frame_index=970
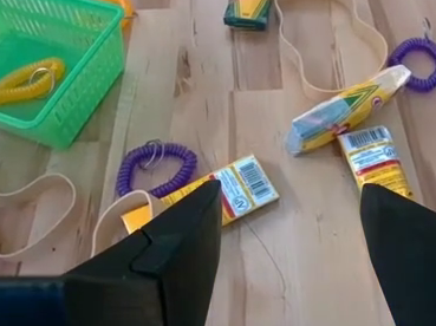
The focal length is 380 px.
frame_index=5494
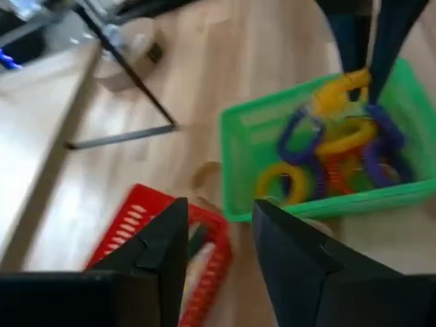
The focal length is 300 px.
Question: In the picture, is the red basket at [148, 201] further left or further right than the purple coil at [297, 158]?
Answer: Left

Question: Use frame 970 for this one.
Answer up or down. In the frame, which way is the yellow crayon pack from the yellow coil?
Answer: Up

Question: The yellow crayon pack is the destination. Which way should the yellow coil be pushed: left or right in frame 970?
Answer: Right

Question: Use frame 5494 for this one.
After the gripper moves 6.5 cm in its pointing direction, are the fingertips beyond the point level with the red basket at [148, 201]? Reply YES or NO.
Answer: NO

